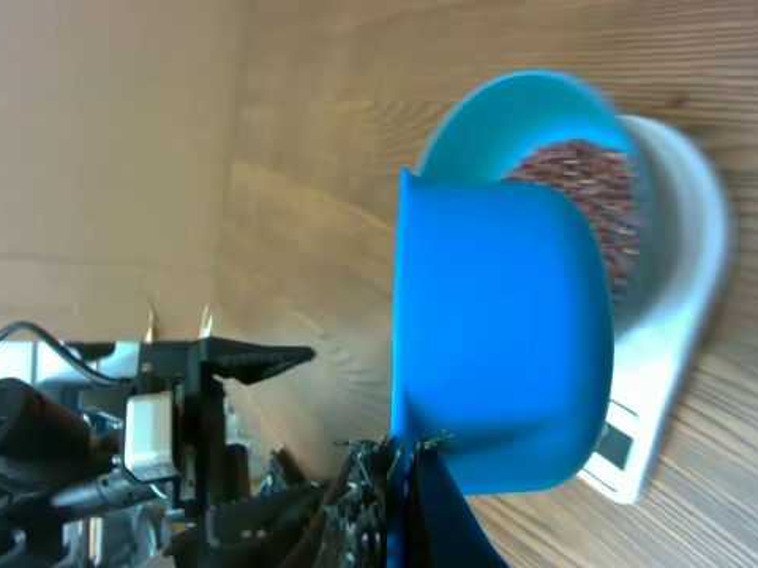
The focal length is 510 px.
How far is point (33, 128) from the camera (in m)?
0.784
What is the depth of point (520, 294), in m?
0.106
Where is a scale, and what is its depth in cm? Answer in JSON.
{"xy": [690, 234], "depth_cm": 25.3}
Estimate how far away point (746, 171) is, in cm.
26.8
